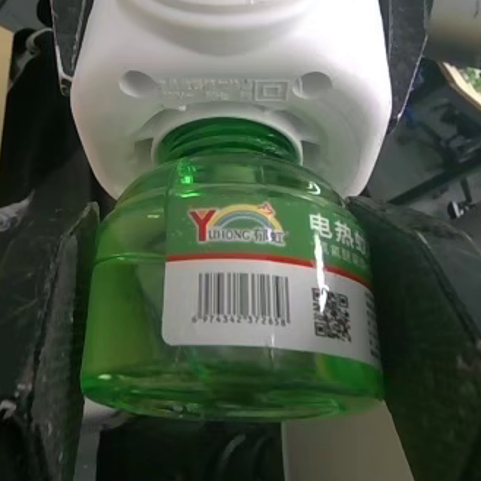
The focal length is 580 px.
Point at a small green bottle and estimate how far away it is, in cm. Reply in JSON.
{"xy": [231, 301], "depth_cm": 6.8}
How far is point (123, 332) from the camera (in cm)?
7.1
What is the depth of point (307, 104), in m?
0.090
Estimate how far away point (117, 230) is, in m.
0.080
